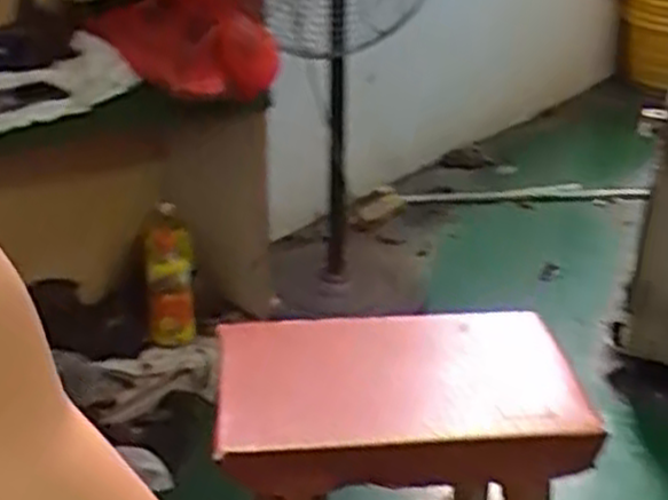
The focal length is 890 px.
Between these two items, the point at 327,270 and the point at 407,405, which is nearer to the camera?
the point at 407,405

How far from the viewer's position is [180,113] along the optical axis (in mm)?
1859

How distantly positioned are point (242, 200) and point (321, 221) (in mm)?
625

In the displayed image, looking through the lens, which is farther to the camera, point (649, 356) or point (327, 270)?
point (327, 270)

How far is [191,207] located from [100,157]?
0.878ft

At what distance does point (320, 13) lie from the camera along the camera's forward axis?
1663 millimetres

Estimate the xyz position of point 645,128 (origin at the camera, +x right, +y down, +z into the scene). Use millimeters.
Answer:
(583, -227, 1632)

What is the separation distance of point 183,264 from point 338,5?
0.611 metres

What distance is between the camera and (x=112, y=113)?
195.8 cm

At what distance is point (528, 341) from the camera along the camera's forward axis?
96.0cm

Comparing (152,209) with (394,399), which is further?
(152,209)

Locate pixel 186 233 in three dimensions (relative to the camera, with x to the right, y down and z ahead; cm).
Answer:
(-30.5, -3.3, 184.7)

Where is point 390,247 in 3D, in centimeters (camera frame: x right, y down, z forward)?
(15.2, -0.6, 239.8)

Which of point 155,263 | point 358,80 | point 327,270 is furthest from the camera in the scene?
point 358,80

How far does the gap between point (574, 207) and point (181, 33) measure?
1484 millimetres

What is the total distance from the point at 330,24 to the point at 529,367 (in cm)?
108.1

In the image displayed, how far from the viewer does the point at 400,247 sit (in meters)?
2.402

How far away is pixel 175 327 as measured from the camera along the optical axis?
1.750 m

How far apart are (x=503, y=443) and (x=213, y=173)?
1117mm

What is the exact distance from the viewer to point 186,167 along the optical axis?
187.4cm

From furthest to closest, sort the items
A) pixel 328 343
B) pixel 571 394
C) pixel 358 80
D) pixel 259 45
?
pixel 358 80
pixel 259 45
pixel 328 343
pixel 571 394

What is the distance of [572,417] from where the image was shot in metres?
0.843

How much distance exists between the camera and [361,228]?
2.510m
